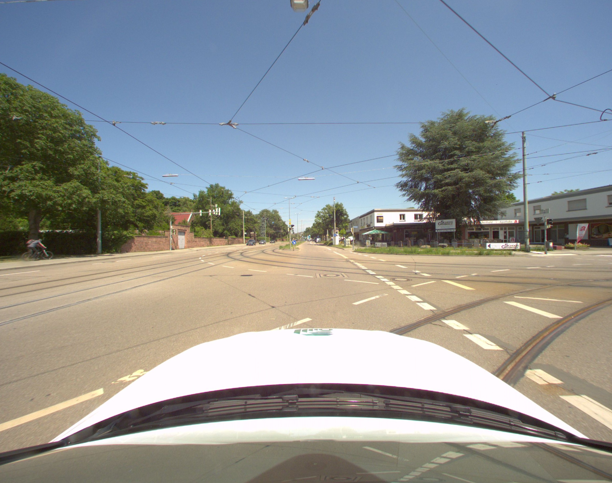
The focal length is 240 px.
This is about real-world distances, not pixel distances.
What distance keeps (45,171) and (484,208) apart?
4401cm

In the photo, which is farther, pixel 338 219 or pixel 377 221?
pixel 338 219

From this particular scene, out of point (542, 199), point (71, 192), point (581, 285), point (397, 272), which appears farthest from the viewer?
point (542, 199)

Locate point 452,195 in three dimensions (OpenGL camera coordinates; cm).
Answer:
(1993, 620, -3191)

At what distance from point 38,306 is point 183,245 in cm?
3743

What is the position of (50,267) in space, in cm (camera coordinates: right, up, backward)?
(-1451, -146, -1386)

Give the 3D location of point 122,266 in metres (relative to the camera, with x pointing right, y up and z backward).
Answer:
(-10.83, -1.46, -14.31)

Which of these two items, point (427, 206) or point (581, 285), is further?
point (427, 206)

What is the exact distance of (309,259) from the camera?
1749cm

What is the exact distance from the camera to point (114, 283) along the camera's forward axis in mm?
8433

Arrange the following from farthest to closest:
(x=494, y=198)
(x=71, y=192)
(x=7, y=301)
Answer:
(x=494, y=198) → (x=71, y=192) → (x=7, y=301)

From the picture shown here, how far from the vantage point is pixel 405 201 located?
33554 mm

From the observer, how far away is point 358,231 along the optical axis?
6054 cm

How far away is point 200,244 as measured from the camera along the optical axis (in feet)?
151

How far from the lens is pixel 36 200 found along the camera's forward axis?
18.6 meters

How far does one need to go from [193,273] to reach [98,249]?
2287 centimetres

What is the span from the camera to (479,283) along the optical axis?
7648 mm

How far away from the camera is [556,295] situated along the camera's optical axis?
5.95 m

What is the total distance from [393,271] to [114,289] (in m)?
10.4

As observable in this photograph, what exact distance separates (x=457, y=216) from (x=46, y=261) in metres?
40.5

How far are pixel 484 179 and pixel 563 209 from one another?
1537 centimetres

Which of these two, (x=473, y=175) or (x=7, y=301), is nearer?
(x=7, y=301)

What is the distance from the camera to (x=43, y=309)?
5261mm
